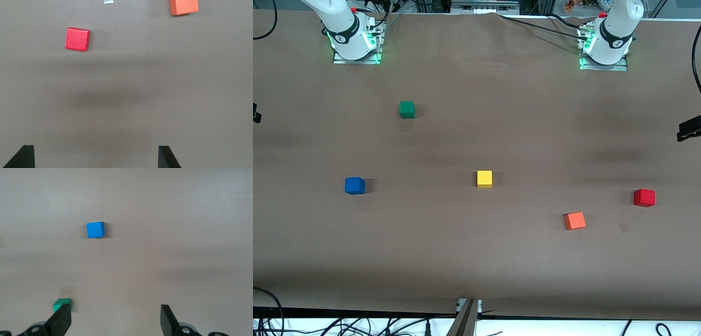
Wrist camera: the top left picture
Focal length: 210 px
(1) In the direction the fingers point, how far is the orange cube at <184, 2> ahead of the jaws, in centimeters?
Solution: 31.8
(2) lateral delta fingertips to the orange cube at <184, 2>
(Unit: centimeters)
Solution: 17.4 right
